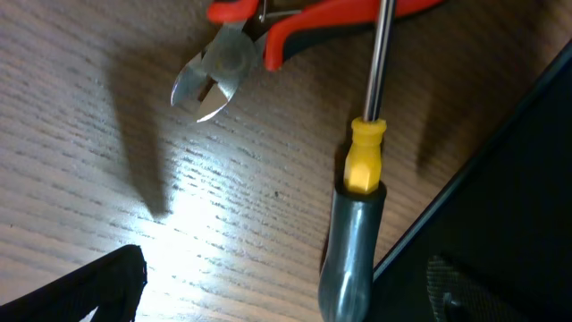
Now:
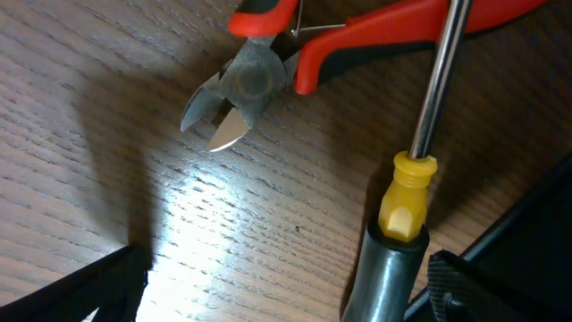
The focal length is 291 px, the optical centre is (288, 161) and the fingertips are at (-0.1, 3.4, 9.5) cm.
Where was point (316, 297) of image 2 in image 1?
[298, 259]
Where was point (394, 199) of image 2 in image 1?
[354, 158]
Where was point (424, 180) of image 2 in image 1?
[376, 138]
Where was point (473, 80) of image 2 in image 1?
[416, 58]
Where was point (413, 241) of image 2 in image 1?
[373, 194]
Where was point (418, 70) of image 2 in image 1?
[367, 48]
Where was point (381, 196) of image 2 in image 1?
[344, 159]
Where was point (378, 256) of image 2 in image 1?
[345, 212]
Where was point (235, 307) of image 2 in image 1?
[225, 271]
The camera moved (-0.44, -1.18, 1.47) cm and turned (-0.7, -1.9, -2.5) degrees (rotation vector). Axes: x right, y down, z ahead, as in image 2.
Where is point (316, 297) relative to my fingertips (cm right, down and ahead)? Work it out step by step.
Same point in image 1: (298, 259)
Lens distortion: small
Without the rotation = (298, 259) rotated by (0.7, 1.9, 2.5) degrees = (303, 256)
Parallax in y = 256 - 297 = -41 px
Pixels from centre = 256 - 161 = 95 px
Depth = (focal length × move down - pixels from centre × move ahead) / parallax = (291 × (-1.18) - 95 × 1.47) / (-41) = (-343.38 - 139.65) / (-41) = -483.03 / (-41) = 11.8 cm
Right of the camera = (x - centre x) × depth / focal length = (316 - 288) × 11.8 / 291 = 1.1 cm
Down from the camera = (y - centre y) × depth / focal length = (297 - 161) × 11.8 / 291 = 5.5 cm
Offset = (right, down, depth) - fingertips = (1.1, 5.5, 11.8) - (-0.1, 3.4, 9.5) = (1.2, 2.1, 2.3) cm
Is that point where the fingertips would close? no
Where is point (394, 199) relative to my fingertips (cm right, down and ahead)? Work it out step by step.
Same point in image 1: (354, 158)
Lens distortion: small
Without the rotation = (354, 158) rotated by (0.7, 1.9, 2.5) degrees = (364, 158)
Parallax in y = 158 - 199 = -41 px
Pixels from centre = 158 - 161 = -3 px
Depth = (focal length × move down - pixels from centre × move ahead) / parallax = (291 × (-1.18) - (-3) × 1.47) / (-41) = (-343.38 - (-4.41)) / (-41) = -338.97 / (-41) = 8.3 cm
Right of the camera = (x - centre x) × depth / focal length = (394 - 288) × 8.3 / 291 = 3.0 cm
Down from the camera = (y - centre y) × depth / focal length = (199 - 161) × 8.3 / 291 = 1.1 cm
Offset = (right, down, depth) - fingertips = (3.0, 1.1, 8.3) - (-0.1, 3.4, 9.5) = (3.1, -2.3, -1.2) cm
Is that point where the fingertips would close? no
